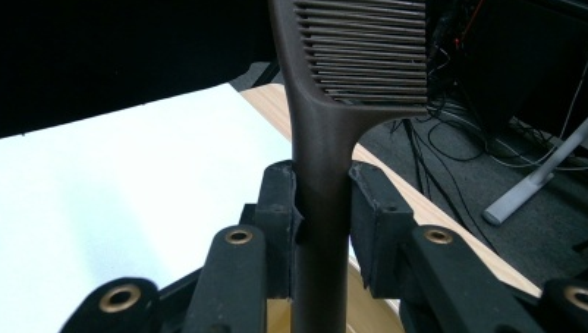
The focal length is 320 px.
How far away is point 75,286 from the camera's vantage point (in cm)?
23.4

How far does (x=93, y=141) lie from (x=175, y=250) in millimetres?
170

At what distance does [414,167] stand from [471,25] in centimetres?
76.3

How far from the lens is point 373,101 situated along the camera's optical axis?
0.094 m

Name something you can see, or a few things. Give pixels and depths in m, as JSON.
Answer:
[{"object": "comb", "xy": [329, 140], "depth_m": 0.091}]

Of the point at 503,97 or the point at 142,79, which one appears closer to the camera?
the point at 142,79

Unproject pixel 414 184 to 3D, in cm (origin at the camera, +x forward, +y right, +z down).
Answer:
(130.7, 49.4, 7.3)

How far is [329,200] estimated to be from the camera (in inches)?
3.69

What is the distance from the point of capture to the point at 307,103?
89 millimetres

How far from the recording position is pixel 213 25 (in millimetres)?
901

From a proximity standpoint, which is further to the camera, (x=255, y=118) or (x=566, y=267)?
(x=566, y=267)

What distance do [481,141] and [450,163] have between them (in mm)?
292

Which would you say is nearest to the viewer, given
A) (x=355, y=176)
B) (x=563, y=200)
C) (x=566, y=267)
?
(x=355, y=176)

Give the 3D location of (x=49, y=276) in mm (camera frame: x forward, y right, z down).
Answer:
(237, -184, 83)

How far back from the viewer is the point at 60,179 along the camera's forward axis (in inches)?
11.84

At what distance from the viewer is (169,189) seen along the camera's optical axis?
30.9 cm

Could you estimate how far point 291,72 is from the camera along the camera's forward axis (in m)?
0.090

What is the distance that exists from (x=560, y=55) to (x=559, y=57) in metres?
0.011
